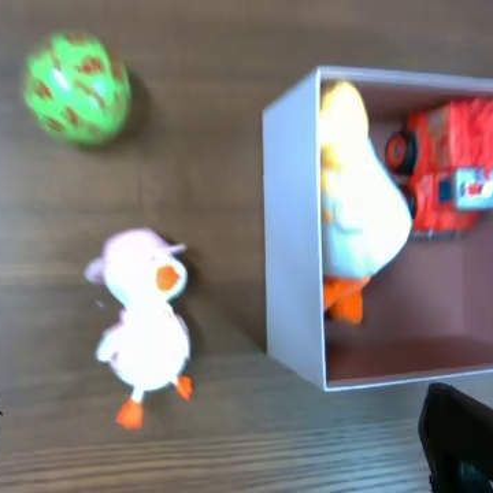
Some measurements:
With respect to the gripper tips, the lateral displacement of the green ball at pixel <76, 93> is 3.0 in left.
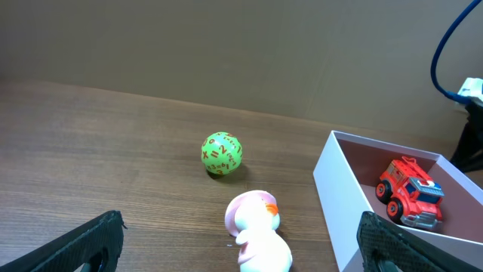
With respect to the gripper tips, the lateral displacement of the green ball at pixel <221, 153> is 1.2 in left.
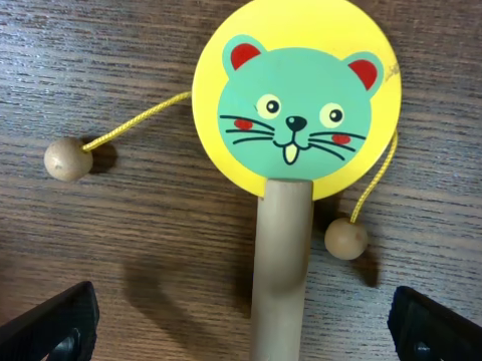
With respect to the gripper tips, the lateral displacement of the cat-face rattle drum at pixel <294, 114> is 0.4 in right.
